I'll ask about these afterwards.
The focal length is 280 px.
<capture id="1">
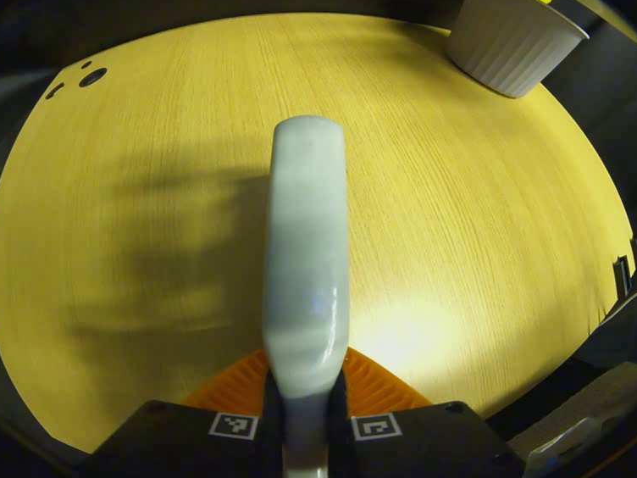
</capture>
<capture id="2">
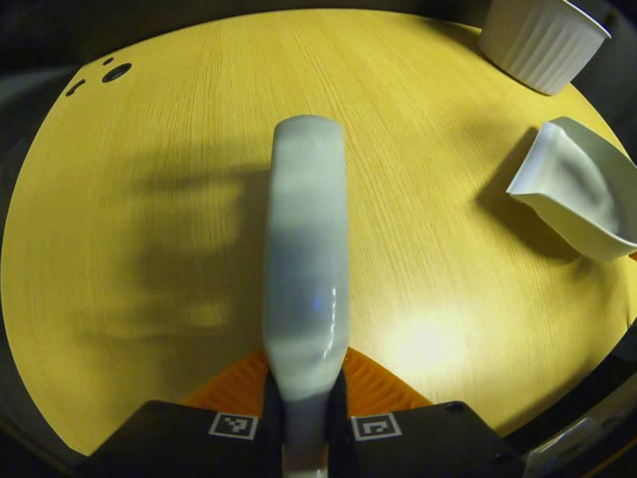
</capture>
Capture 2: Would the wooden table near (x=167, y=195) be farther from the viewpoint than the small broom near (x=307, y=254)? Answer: yes
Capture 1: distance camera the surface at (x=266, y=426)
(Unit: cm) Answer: 6.9 centimetres
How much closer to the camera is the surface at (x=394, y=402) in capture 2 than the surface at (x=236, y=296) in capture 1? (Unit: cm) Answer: 9.3 centimetres
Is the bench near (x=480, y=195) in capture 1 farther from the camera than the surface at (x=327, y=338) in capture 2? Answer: yes
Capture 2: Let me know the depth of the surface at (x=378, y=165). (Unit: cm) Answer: 19.4 centimetres
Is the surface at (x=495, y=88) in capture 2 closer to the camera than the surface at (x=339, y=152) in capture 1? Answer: no
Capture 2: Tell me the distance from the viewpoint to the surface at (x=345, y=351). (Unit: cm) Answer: 10.6 centimetres
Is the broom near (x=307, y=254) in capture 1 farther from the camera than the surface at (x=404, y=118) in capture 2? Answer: no
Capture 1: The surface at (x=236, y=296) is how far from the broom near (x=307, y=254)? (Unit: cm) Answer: 9.7 centimetres
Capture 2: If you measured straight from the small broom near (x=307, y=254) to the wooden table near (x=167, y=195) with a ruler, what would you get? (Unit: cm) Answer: 14.1 centimetres
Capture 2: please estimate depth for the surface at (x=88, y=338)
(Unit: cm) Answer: 13.9 centimetres
